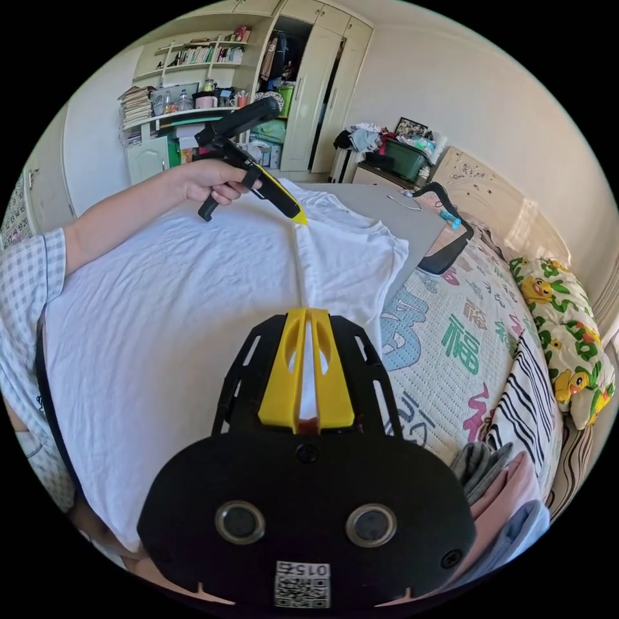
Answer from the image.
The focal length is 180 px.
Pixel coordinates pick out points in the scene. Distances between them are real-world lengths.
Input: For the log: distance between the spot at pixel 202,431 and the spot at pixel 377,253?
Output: 35.6 cm
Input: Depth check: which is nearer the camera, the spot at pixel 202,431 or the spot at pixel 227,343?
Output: The spot at pixel 202,431
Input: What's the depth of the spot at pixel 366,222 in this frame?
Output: 39.5 cm
